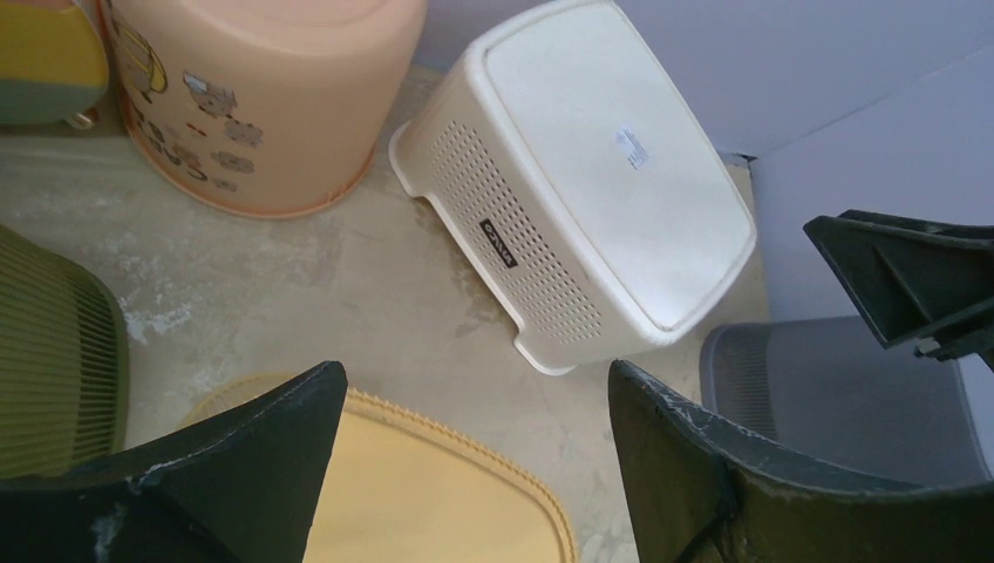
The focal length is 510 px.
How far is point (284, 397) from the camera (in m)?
0.108
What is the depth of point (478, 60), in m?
0.436
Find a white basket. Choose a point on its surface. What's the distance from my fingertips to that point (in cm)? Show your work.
Where the fingertips would meet: pixel (478, 368), depth ≈ 14.8 cm
White basket: pixel (553, 151), depth ≈ 45.4 cm
Ahead = object depth − fingertip depth = 45.4 − 14.8 = 30.6 cm
Right of the fingertips ≈ 5.2 cm
Down from the fingertips ≈ -14.5 cm
Total distance = √(ahead² + right² + down²) = √(30.6² + 5.2² + (-14.5)²) = 34.3 cm
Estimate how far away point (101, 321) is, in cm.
38.6
